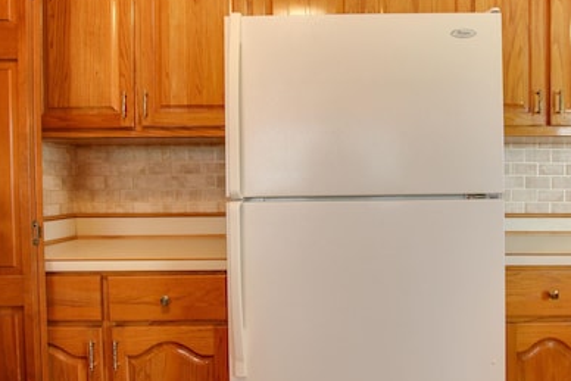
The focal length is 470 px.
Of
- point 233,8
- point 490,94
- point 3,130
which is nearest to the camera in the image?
point 490,94

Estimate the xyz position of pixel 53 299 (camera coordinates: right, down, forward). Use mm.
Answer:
(-763, 366, 1699)

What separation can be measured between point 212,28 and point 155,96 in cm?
35

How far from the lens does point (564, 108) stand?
1760mm

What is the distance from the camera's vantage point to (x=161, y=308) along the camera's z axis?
1.65 meters

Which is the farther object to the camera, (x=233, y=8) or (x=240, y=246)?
(x=233, y=8)

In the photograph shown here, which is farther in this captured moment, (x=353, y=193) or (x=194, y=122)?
(x=194, y=122)

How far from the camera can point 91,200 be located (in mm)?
2322

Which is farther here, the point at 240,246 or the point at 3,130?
the point at 3,130

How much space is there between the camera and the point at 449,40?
4.18 ft

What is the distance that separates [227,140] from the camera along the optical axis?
1354 millimetres

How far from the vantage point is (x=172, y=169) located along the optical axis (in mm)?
2273

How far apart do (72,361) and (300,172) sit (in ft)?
3.43

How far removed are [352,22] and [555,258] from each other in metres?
1.02

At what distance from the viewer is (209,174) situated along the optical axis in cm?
225

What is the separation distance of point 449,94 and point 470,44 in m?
0.15

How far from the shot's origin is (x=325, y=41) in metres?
1.31

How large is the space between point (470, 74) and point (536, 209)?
1110 millimetres

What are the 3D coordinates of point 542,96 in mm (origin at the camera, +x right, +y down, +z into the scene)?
(1018, -374, 1766)

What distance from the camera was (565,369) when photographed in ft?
4.86

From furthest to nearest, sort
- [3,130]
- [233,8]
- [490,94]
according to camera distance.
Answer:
1. [233,8]
2. [3,130]
3. [490,94]

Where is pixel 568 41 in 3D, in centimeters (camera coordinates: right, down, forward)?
(112, -59, 175)

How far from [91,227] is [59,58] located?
0.76 meters
